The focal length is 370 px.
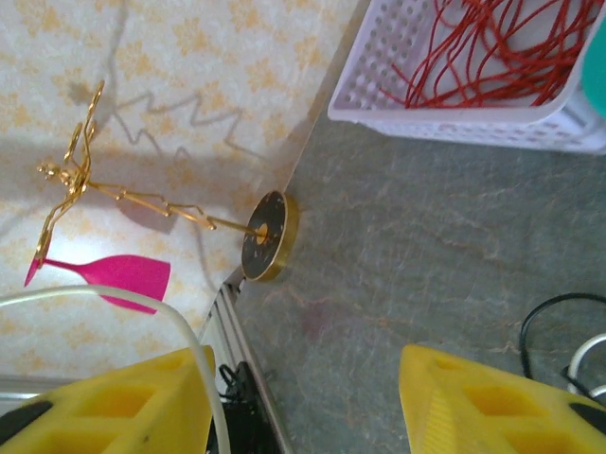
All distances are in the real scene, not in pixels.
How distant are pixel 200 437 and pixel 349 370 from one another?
1.046ft

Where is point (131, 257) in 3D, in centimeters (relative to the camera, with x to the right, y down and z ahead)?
(-25.5, 4.9, 53.5)

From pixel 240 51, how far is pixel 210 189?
0.242m

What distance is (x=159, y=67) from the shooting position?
0.575 m

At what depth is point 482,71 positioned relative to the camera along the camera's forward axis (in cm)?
33.5

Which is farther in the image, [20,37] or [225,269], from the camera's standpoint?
[225,269]

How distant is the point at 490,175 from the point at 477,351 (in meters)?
0.141

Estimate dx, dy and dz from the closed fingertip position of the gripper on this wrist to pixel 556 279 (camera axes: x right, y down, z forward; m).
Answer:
(0.163, 0.001, 0.147)

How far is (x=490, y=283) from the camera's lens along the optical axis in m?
0.278

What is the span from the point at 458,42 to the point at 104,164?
53.9cm

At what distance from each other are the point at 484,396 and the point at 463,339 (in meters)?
0.235

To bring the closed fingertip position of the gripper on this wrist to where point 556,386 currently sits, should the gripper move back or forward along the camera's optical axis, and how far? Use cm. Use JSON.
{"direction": "forward", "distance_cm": 13.0}

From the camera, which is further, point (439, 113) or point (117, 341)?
point (117, 341)

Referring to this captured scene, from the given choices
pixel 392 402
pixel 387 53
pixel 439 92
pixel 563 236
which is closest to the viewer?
pixel 563 236

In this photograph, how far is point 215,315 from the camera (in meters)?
0.734

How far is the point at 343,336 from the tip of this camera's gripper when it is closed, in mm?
322

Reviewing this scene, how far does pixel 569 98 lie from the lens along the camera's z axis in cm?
18.4

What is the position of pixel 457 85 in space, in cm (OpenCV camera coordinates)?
(14.4, -13.2, 35.1)

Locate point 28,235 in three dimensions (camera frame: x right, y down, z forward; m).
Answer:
(-0.449, 0.018, 0.592)

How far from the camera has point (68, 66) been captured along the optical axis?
0.531m

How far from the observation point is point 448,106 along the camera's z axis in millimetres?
352

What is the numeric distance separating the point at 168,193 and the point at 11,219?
0.236 m

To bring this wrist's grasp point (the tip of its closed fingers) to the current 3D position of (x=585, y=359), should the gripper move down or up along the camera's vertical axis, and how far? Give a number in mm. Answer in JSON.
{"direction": "down", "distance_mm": 45}

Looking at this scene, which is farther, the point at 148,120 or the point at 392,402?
the point at 148,120

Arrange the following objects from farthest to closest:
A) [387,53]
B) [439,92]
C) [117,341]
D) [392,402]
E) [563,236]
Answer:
[117,341]
[387,53]
[439,92]
[392,402]
[563,236]

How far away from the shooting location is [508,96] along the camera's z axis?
305 mm

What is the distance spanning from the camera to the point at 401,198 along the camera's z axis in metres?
0.385
